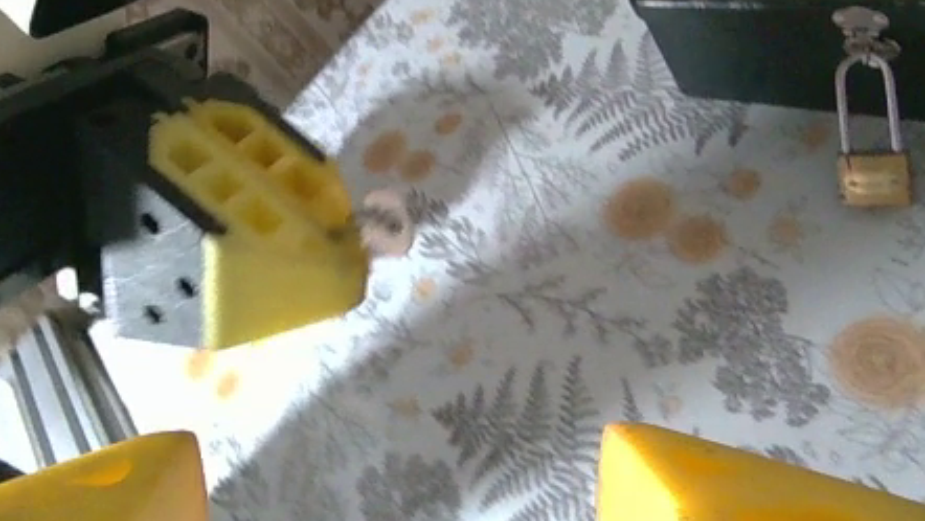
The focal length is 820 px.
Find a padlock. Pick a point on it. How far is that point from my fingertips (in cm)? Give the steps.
Where the fingertips would meet: pixel (401, 467), depth ≈ 9.3 cm
Padlock: pixel (875, 176), depth ≈ 37.5 cm
Ahead = object depth - fingertip depth = 37.5 - 9.3 = 28.2 cm
Right of the fingertips ≈ 22.3 cm
Down from the fingertips ≈ -2.6 cm
Total distance = sqrt(ahead^2 + right^2 + down^2) = sqrt(28.2^2 + 22.3^2 + (-2.6)^2) = 36.0 cm
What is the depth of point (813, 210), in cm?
40.4
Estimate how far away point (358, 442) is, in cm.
47.4
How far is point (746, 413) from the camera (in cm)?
36.6
